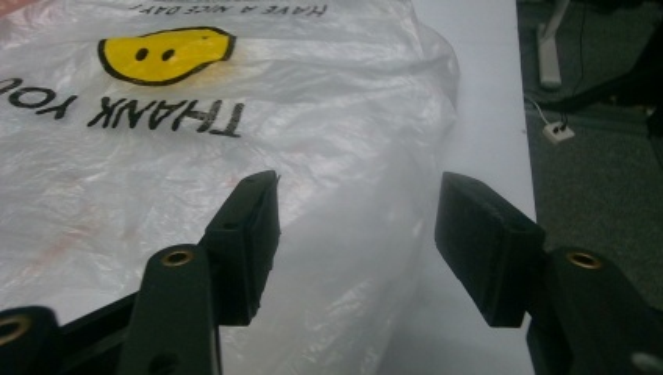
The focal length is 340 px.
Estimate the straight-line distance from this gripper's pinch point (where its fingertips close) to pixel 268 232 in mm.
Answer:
36

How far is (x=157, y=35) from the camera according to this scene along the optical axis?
0.280 metres

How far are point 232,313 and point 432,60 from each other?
0.682 ft

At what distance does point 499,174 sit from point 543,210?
3.116ft

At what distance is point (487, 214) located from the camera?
76 millimetres

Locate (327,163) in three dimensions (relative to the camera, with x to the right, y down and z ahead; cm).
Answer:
(-0.2, -1.2, 17.8)

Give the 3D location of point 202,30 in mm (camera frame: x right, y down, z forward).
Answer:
(-105, -129, 277)

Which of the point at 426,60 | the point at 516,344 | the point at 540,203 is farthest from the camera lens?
the point at 540,203

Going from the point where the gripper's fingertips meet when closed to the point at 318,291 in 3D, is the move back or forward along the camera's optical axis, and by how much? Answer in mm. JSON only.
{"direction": "forward", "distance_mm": 21}

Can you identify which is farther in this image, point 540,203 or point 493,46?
point 540,203

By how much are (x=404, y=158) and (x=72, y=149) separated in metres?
0.205

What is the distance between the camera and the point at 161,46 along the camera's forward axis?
0.868ft

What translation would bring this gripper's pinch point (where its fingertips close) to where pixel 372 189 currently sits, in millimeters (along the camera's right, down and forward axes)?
(11, -5, 50)

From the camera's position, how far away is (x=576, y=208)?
0.962 meters

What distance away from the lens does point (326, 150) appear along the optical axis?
18.3 cm

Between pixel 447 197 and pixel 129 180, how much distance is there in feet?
0.574

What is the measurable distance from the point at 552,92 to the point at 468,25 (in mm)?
1231

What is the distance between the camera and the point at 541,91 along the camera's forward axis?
1272 mm

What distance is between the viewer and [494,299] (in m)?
0.074

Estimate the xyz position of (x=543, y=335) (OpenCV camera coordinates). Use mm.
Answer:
(40, 28, 64)

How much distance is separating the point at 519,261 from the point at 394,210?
0.087 metres

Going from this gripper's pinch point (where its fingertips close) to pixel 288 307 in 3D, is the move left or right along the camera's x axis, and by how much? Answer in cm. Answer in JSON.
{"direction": "left", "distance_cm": 2.5}

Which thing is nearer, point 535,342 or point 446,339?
point 535,342

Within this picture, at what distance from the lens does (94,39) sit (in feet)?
0.998

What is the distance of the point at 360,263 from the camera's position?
140 mm

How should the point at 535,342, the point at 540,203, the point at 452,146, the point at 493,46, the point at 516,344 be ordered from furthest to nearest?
the point at 540,203
the point at 493,46
the point at 452,146
the point at 516,344
the point at 535,342

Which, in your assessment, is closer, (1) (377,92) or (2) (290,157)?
(2) (290,157)
